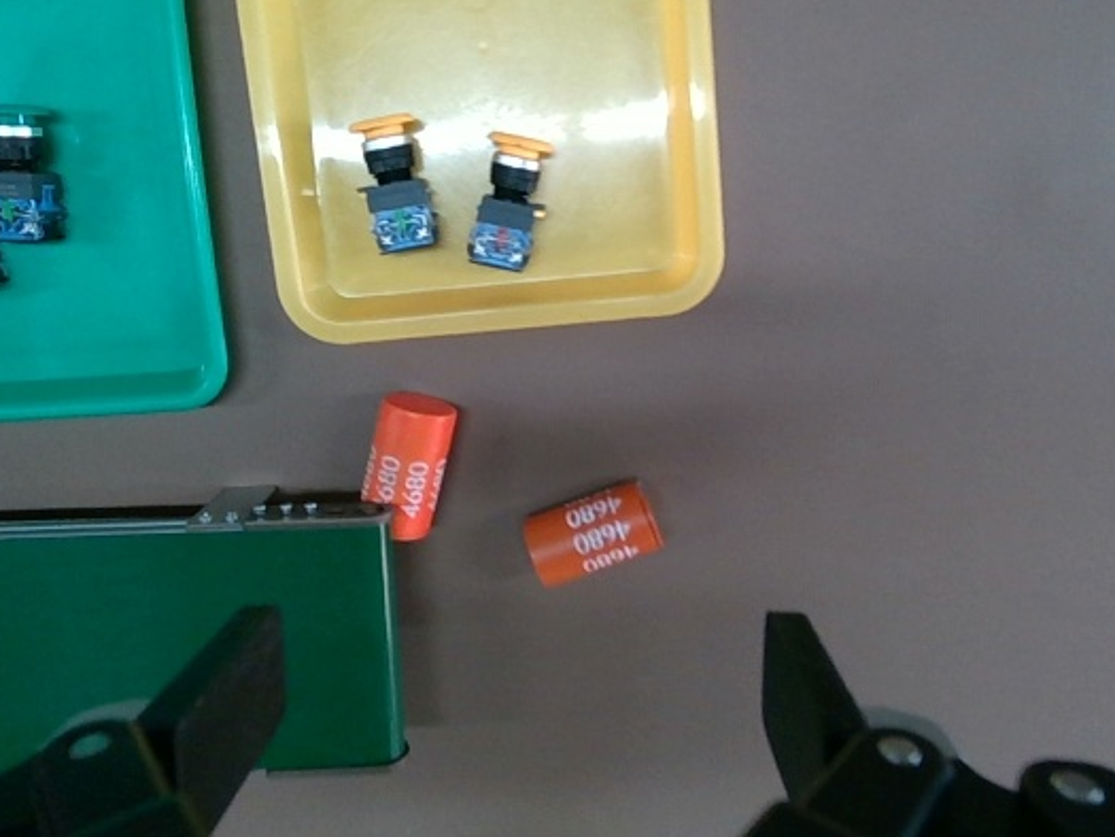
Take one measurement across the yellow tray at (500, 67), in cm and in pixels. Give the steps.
Actual size ≈ 26.6 cm
Opposite edges: (249, 84), (713, 54)
Size in pixels = √((713 - 249)² + (84 - 54)²) = 465 px
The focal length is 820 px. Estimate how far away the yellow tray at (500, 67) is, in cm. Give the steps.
Depth = focal length · actual size / size in pixels = 820 · 26.6 / 465 = 46.9 cm
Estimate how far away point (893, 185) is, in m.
0.517
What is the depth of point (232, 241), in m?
0.506
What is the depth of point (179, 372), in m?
0.512
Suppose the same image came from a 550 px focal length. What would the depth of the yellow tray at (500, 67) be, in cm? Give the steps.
Depth = focal length · actual size / size in pixels = 550 · 26.6 / 465 = 31.5 cm
